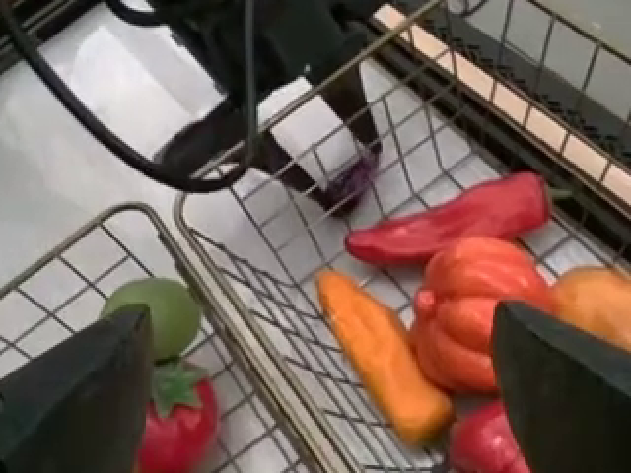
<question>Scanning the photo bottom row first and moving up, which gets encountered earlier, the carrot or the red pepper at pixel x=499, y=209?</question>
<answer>The carrot</answer>
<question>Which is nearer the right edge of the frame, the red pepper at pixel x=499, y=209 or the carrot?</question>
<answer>The red pepper</answer>
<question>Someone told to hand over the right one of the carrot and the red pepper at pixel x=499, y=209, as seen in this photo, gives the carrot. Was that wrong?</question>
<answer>Yes</answer>
